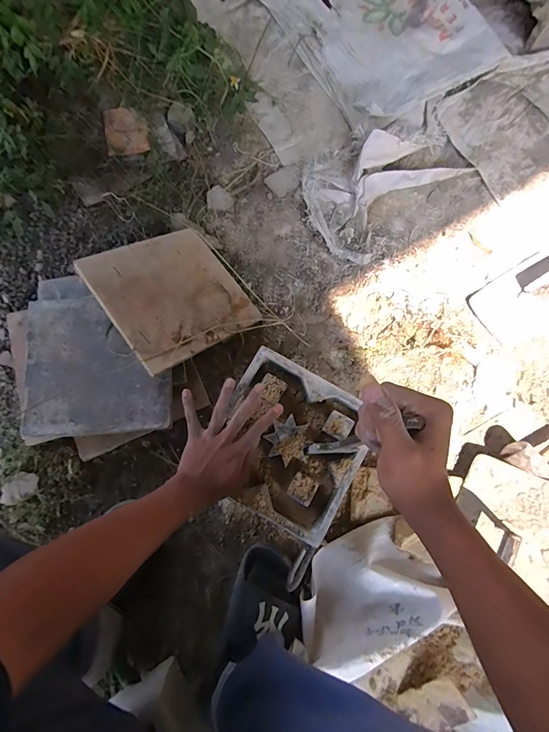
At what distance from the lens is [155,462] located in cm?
69.1

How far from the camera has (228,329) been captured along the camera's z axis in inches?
26.83

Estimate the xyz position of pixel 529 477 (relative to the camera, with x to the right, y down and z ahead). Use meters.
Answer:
(0.445, 0.195, 0.631)

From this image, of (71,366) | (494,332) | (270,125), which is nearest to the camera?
(71,366)

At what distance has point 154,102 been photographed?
2.546ft

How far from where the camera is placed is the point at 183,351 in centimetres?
62.2

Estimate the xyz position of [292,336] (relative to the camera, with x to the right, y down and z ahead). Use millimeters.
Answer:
(36, -60, 729)

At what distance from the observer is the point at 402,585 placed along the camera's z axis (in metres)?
0.585

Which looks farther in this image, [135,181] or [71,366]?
[135,181]

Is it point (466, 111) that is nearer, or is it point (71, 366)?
point (71, 366)

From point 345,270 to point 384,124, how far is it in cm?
37.0

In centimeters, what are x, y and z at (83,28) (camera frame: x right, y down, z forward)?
(-38.0, -67.2, 72.0)

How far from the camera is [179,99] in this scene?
30.95 inches

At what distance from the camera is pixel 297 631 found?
589 millimetres

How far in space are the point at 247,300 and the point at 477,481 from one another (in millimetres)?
550

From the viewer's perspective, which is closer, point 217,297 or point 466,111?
point 217,297

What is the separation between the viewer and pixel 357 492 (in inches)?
26.16

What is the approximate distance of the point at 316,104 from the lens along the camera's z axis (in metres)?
0.841

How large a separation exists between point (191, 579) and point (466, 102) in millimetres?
1185

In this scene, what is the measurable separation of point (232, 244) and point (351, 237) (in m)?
0.253

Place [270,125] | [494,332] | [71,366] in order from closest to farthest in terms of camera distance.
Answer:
1. [71,366]
2. [494,332]
3. [270,125]

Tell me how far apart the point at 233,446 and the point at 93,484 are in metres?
0.334

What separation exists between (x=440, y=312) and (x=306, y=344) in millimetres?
285
